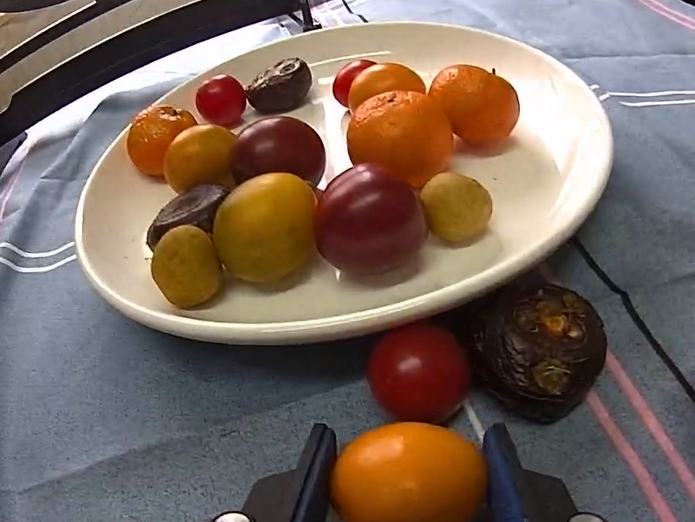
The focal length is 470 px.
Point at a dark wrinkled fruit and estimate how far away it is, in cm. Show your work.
Pixel: (538, 345)
Endpoints: (490, 303), (587, 391)
Apparent size = sqrt((587 - 490)^2 + (391 - 303)^2) = 131 px
Physical size ≈ 3.8 cm
Distance = focal length * physical size / apparent size = 470 * 3.8 / 131 = 13.6 cm
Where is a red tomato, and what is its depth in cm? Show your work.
Pixel: (416, 366)
Endpoints: (367, 373), (470, 373)
Apparent size = 470 - 367 = 103 px
Physical size ≈ 2.9 cm
Distance = focal length * physical size / apparent size = 470 * 2.9 / 103 = 13.2 cm
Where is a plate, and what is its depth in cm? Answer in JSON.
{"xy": [547, 177], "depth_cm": 19.3}
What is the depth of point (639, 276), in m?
0.168
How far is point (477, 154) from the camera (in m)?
0.211
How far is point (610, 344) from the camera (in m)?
0.152
